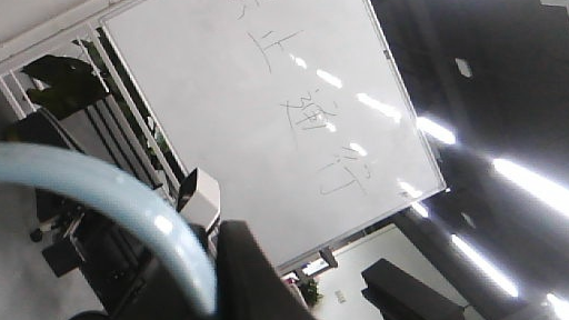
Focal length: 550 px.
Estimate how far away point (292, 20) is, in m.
1.95
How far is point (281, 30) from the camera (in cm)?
195.4
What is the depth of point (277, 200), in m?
2.10
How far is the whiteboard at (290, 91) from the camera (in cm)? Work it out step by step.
Actual span ≈ 85.1 cm
Edges: (175, 149), (385, 44)
Span in pixels = √((385 - 175)² + (149 - 44)²) = 235 px
Distance from the camera = focal length × actual span / span in pixels = 550 × 85.1 / 235 = 199.2 cm
